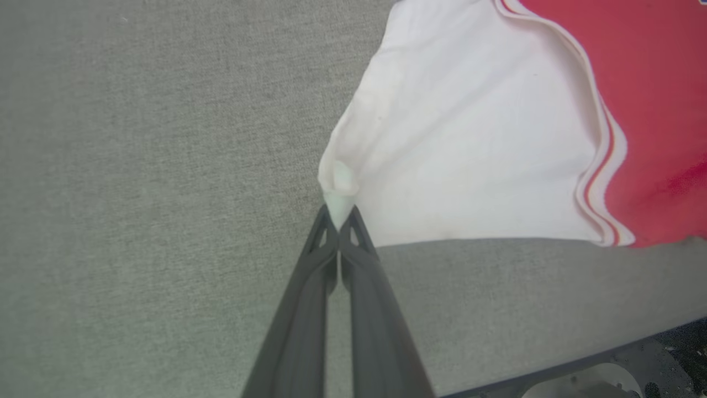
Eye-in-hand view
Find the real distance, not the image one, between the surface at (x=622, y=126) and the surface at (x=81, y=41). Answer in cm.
Estimated: 32.2 centimeters.
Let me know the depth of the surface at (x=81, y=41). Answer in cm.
I'd estimate 15.6 centimeters.
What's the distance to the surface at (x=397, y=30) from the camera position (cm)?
It's 14.9 centimeters away.
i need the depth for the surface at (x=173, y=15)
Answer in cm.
Maybe 15.7 centimeters.
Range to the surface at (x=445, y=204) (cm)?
Depth: 14.0 centimeters.
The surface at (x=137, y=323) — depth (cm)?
Somewhere near 13.4 centimeters.
